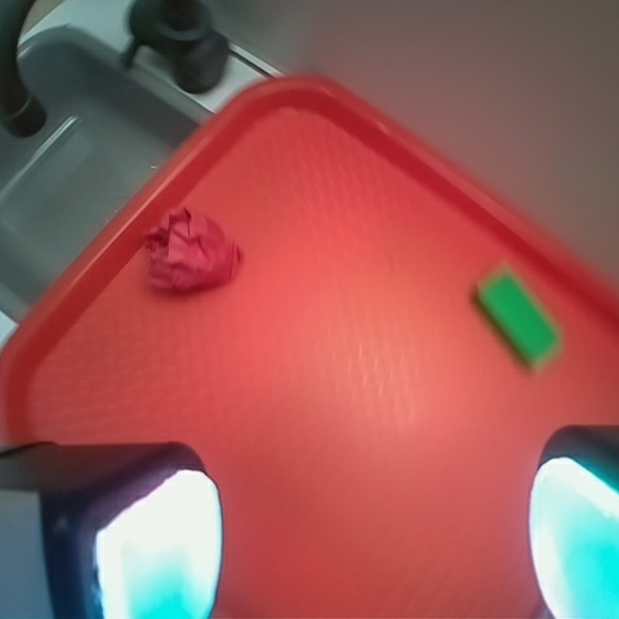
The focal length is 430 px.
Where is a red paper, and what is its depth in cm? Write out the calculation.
Location: (191, 252)
Edges: (148, 253), (234, 244)
Apparent span = √((234 − 148)² + (253 − 244)²) = 86 px
Actual span ≈ 4.6 cm
Distance from the camera = focal length × actual span ÷ apparent span = 430 × 4.6 ÷ 86 = 23.0 cm
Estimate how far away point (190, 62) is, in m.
0.277
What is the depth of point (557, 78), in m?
0.223
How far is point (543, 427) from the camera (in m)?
0.274
